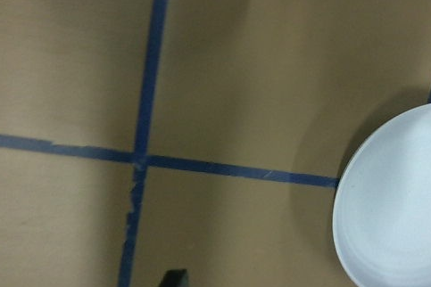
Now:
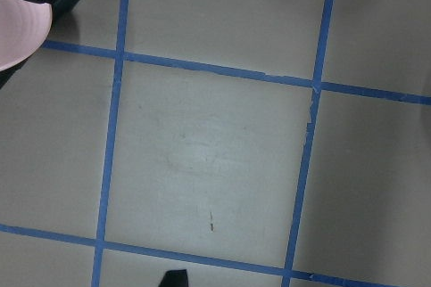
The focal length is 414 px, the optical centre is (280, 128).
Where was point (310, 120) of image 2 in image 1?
[131, 209]
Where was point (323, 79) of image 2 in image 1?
[150, 151]
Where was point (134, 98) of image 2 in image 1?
out of view
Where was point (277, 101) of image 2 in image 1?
[77, 183]
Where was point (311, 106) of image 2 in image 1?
[133, 189]
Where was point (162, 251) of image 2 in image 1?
out of view
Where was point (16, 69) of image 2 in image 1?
out of view
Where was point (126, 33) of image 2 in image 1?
out of view
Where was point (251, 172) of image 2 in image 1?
[38, 285]
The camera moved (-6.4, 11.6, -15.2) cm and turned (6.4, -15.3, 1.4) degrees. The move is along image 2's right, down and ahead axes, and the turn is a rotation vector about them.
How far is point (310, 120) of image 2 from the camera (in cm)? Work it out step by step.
Same point in image 1: (131, 209)
Lens distortion: small
Corrected for the turn = (131, 209) rotated by (-6.4, 15.3, -1.4) degrees = (248, 255)
Parallax in y = 255 - 120 = 135 px
Pixels from centre = 255 - 128 = 127 px
Depth = (focal length * move down - pixels from centre * move ahead) / parallax = (414 * 11.6 - 127 * (-15.2)) / 135 = (4802.4 - (-1930.4)) / 135 = 6732.8 / 135 = 49.9 cm
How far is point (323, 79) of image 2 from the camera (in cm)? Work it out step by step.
Same point in image 1: (150, 151)
Lens distortion: small
Corrected for the turn = (150, 151) rotated by (-6.4, 15.3, -1.4) degrees = (265, 198)
Parallax in y = 198 - 79 = 119 px
Pixels from centre = 198 - 128 = 70 px
Depth = (focal length * move down - pixels from centre * move ahead) / parallax = (414 * 11.6 - 70 * (-15.2)) / 119 = (4802.4 - (-1064)) / 119 = 5866.4 / 119 = 49.3 cm
